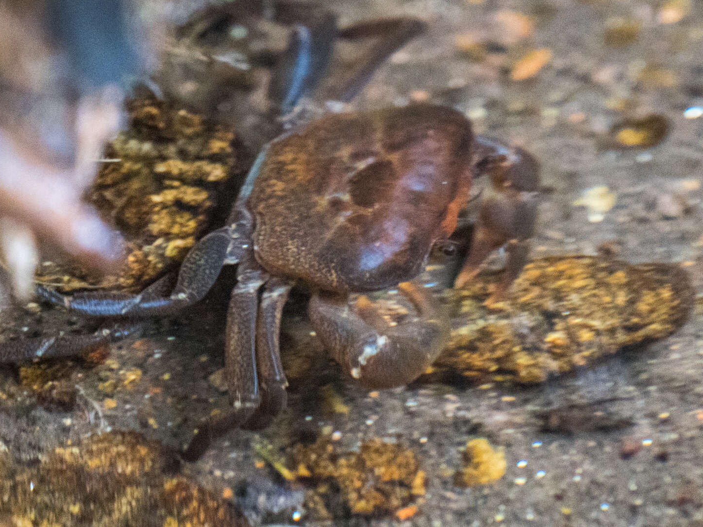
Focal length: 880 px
- which one is more distant the point at 391,432 or the point at 143,79
= point at 143,79
- How far away does the small stone seen at 561,317 sit from the point where this was shot? Use mm. Just the number.
= 162
- Checking: how far is the point at 417,127 from the crab seen at 341,235? Use mm. Just the number.
= 30
- Say the depth of the crab seen at 341,235. Use mm. Just the number.
= 168
